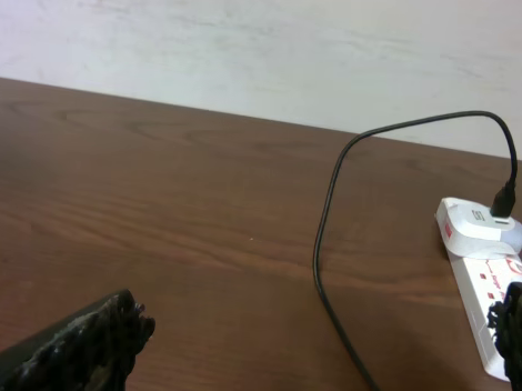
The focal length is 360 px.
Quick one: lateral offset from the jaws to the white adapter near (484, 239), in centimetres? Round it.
right: 16 centimetres
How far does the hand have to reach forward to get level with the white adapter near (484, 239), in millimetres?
210 millimetres
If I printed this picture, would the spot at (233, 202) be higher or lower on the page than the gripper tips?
higher
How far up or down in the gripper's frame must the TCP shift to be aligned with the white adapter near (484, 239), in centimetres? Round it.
down: 11 centimetres
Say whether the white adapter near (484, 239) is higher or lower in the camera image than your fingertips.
higher
